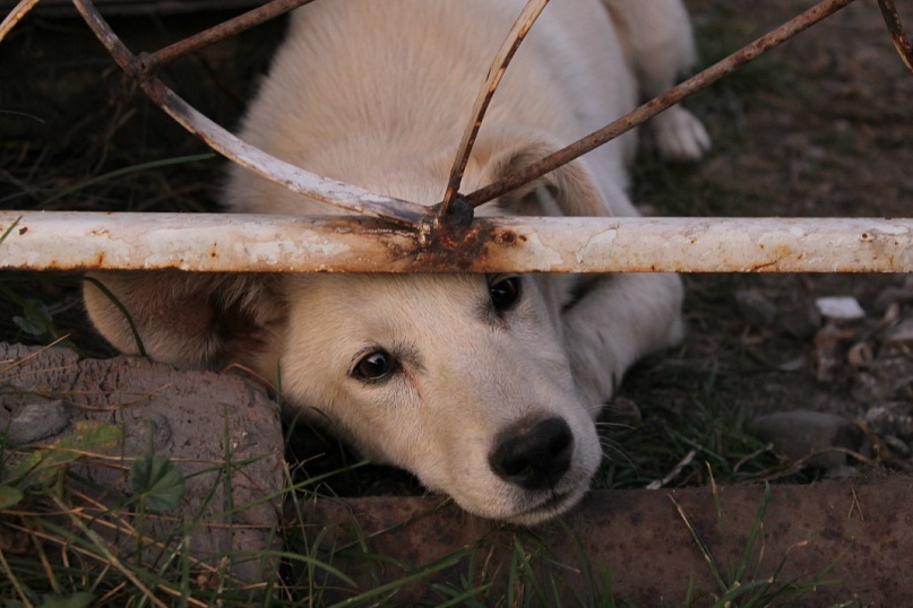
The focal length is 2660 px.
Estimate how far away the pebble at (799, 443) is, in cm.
110.8
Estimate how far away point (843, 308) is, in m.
1.23
